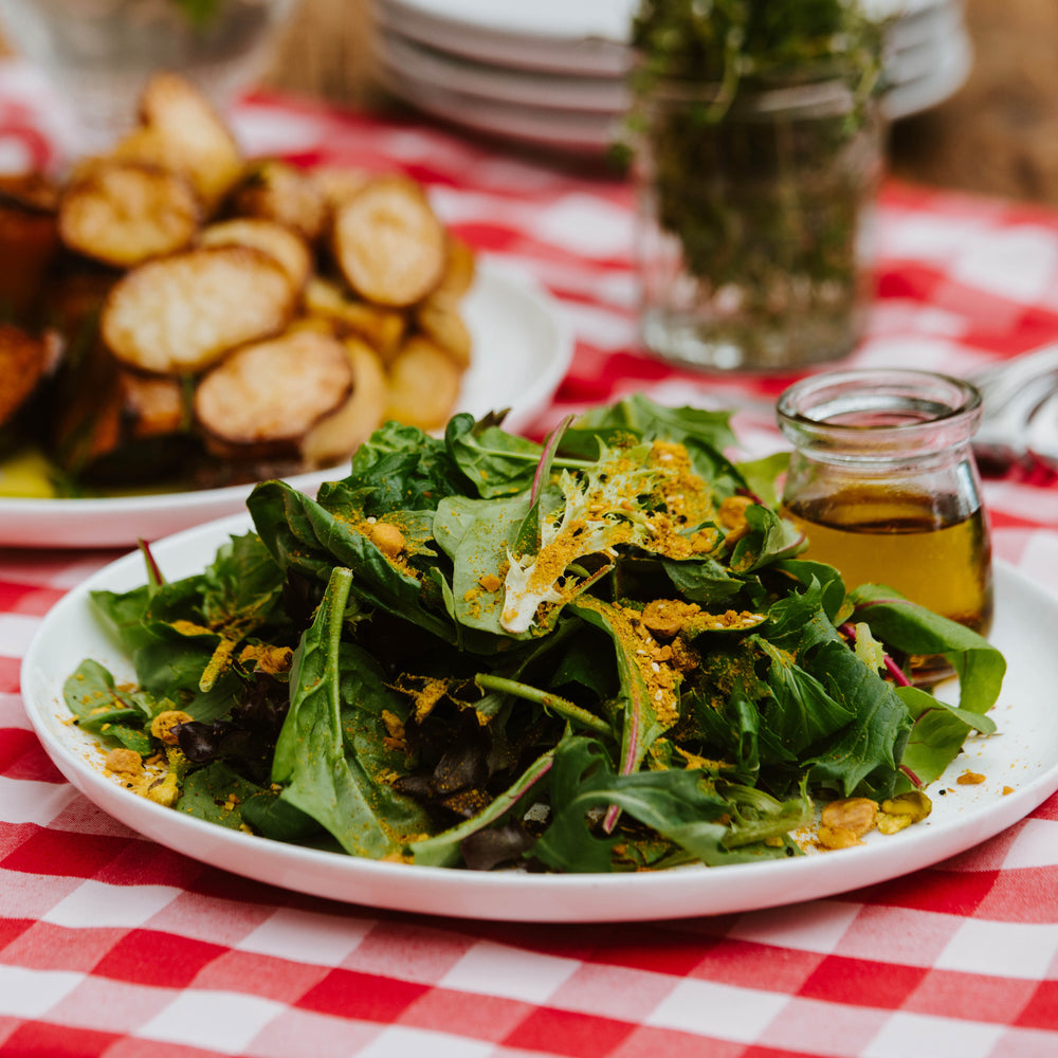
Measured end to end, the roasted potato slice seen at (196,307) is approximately 2.4 inches.
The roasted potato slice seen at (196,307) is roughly 1.4 inches across.
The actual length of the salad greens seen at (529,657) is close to 8.5 inches.
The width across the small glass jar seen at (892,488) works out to 1.9 inches.
